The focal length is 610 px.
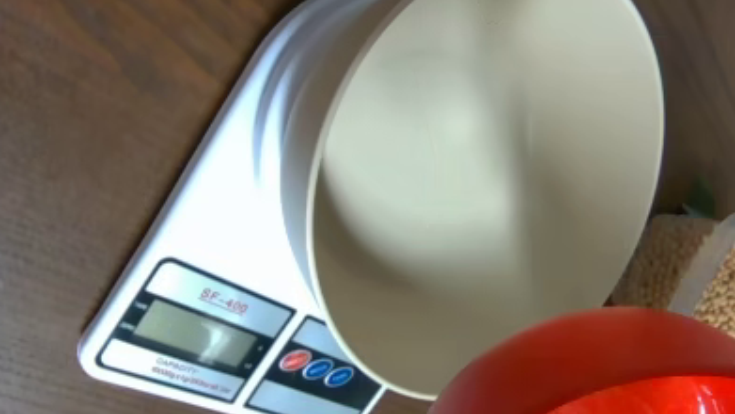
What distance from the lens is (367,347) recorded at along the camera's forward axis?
21.8cm

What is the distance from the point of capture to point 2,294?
241 mm

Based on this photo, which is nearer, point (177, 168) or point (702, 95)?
point (177, 168)

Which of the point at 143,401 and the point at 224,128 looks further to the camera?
the point at 143,401

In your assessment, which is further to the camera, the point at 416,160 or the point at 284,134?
the point at 416,160

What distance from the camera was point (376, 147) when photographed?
26.6 cm

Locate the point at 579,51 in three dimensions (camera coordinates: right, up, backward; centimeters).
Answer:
(8.8, 6.4, -25.0)

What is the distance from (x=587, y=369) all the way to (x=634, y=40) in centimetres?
19.5

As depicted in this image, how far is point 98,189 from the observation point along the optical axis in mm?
249

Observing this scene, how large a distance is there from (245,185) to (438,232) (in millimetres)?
93

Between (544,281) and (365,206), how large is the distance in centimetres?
9.0

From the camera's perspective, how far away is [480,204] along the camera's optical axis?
0.297m

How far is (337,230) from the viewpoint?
0.262m

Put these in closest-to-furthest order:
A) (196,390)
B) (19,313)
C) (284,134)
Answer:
1. (284,134)
2. (19,313)
3. (196,390)

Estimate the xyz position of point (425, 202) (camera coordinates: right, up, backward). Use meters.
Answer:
(0.027, 0.002, -0.285)

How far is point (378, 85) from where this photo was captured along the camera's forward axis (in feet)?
0.828

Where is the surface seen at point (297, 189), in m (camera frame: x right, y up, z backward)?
(-0.021, 0.005, -0.190)

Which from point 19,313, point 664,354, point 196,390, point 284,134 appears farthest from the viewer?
point 196,390

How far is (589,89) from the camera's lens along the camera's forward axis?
0.263 m

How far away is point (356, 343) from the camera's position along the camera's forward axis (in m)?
0.212

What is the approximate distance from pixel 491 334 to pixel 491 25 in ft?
0.429

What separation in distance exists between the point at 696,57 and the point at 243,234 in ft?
1.114

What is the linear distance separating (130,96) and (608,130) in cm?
19.8
